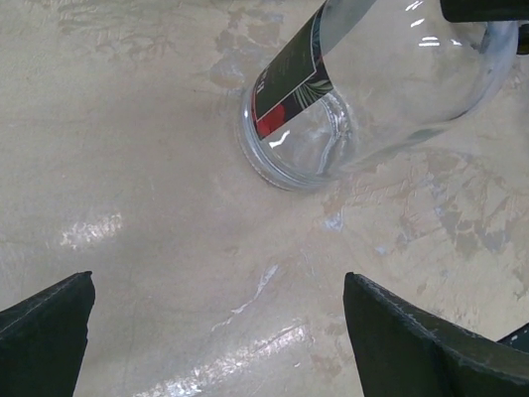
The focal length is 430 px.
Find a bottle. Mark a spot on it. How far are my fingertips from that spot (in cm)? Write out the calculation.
Where the fingertips would meet: at (217, 282), depth ~ 14.8 cm
Bottle: at (384, 69), depth ~ 18.7 cm
Forward = object depth - fingertip depth = 18.7 - 14.8 = 3.9 cm
Right of the fingertips ~ 7.1 cm
Down from the fingertips ~ -8.7 cm
Distance = sqrt(forward**2 + right**2 + down**2) = sqrt(3.9**2 + 7.1**2 + (-8.7)**2) = 11.9 cm
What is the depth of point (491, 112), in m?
0.42
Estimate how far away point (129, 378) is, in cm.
24.7
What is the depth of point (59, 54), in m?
0.27
